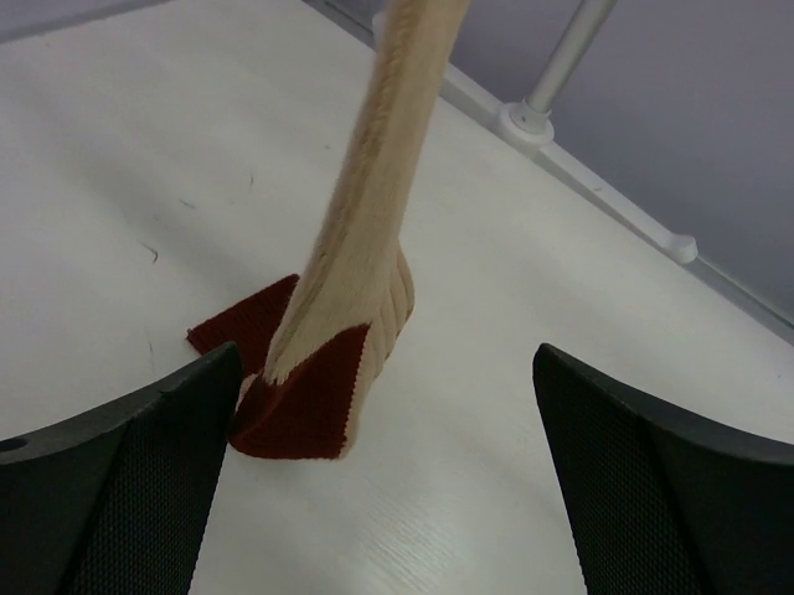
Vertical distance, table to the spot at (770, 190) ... 0.044 m
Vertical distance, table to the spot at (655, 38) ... 0.096 m
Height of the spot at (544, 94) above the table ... 0.042 m
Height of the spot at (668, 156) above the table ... 0.021 m
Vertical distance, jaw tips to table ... 0.110 m
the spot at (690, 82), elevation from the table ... 0.082 m
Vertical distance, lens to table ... 0.239 m
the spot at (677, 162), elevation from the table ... 0.021 m
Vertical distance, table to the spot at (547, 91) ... 0.045 m
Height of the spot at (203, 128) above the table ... 0.000 m
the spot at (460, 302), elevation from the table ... 0.000 m
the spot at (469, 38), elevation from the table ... 0.020 m
